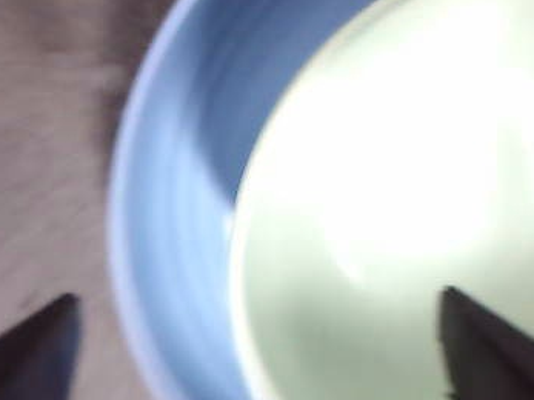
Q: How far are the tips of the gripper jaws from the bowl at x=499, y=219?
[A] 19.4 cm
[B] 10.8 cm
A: B
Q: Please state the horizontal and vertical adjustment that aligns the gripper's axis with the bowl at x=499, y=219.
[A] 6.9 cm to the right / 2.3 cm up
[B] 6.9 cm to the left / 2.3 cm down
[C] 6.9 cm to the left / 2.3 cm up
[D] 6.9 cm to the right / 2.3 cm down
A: D
